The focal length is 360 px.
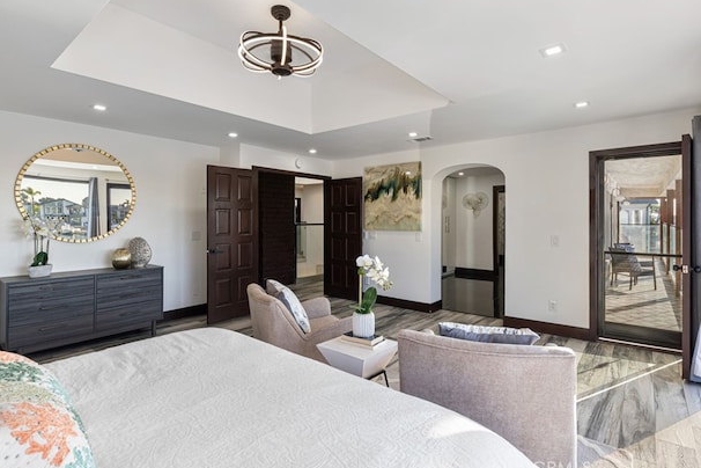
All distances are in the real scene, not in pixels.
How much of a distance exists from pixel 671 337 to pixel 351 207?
173 inches

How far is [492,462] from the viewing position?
101 cm

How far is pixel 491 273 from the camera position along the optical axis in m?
8.35

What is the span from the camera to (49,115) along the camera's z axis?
3.78 meters

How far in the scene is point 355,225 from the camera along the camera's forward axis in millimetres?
6144

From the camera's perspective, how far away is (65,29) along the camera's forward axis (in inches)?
83.7

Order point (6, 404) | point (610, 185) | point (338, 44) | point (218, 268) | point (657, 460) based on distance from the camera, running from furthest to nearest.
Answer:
point (218, 268) > point (610, 185) > point (338, 44) > point (657, 460) > point (6, 404)

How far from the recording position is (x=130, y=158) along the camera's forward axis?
451 cm

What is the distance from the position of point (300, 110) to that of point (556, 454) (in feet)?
13.4

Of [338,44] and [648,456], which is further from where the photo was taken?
[338,44]

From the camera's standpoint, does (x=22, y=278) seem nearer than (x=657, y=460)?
No

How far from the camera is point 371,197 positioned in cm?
601

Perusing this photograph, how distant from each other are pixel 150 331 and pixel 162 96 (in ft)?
9.02

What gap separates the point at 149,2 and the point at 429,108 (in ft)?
8.31

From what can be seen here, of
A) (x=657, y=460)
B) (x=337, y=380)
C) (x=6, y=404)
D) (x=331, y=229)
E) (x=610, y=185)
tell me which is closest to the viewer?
(x=6, y=404)

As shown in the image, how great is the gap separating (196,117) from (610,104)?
4.07m

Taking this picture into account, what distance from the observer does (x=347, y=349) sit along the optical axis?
2300mm

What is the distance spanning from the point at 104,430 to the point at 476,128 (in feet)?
13.9

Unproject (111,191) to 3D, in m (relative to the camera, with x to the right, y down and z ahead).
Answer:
(-2.86, -0.51, 4.35)

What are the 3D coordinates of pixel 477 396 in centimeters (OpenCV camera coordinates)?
(57, 73, 164)

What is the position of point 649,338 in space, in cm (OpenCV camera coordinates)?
(319, 112, 389)

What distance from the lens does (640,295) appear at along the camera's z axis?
398 cm

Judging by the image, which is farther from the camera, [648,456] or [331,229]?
[331,229]
